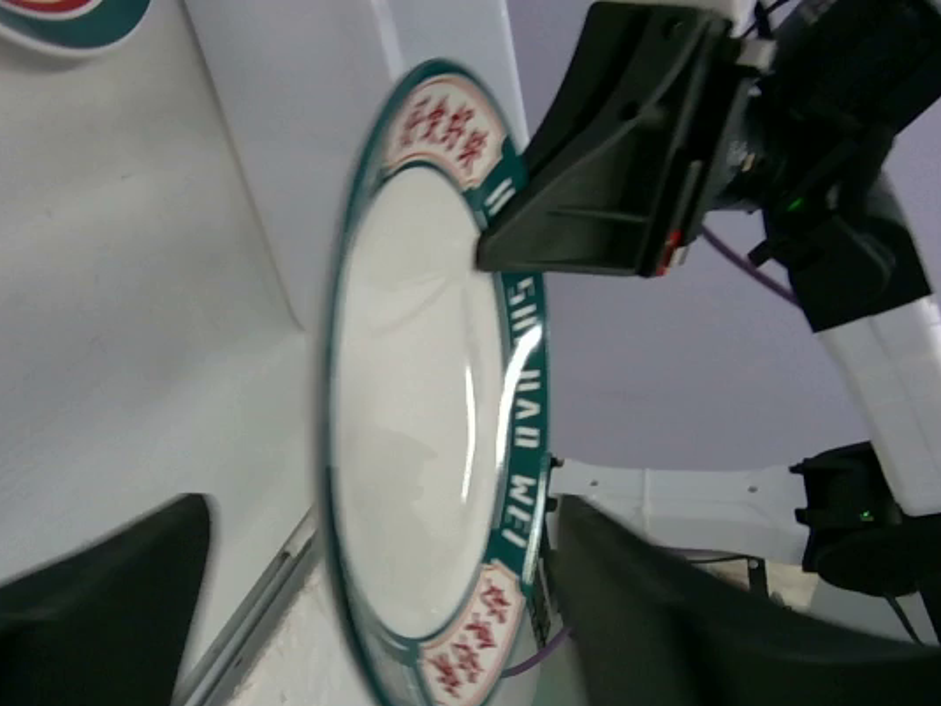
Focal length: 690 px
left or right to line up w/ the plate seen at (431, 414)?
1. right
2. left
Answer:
1. right
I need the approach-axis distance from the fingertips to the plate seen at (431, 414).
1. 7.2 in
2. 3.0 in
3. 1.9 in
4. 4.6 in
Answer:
2. 3.0 in
